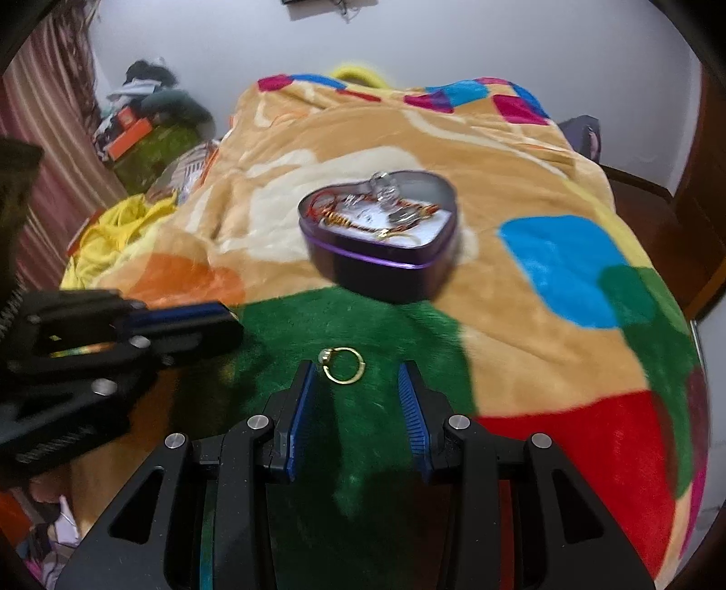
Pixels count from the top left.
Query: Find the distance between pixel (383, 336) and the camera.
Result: 135 millimetres.
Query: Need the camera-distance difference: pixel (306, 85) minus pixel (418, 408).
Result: 395 millimetres.
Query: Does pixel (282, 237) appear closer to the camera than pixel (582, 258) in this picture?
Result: No.
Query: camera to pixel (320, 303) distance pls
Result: 156 millimetres.
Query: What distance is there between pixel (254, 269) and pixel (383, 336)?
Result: 99 millimetres.
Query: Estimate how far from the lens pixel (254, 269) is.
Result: 179 millimetres.
